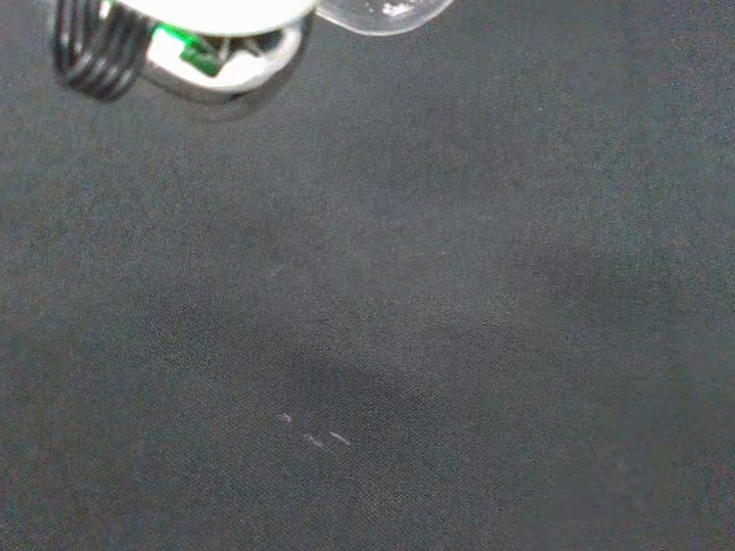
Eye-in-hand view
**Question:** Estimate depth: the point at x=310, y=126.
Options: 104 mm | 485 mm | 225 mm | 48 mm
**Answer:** 225 mm

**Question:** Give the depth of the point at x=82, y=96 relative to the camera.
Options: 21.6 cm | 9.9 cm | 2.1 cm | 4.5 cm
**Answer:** 21.6 cm

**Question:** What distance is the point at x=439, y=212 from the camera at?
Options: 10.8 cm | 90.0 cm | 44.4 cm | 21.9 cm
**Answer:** 21.9 cm

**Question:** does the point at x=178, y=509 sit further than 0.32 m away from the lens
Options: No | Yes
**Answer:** No

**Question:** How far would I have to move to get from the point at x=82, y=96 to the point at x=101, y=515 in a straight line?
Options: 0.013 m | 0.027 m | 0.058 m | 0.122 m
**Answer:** 0.122 m

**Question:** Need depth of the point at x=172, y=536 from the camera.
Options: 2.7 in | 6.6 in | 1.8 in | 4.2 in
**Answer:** 6.6 in

